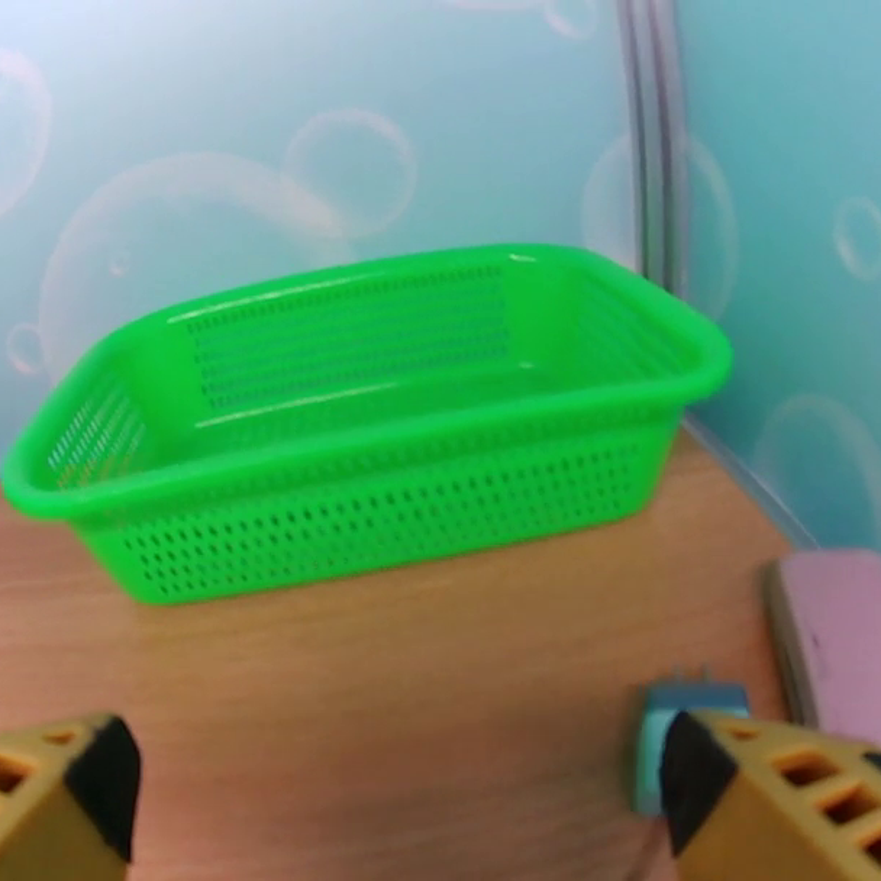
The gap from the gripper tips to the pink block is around 187 millimetres.
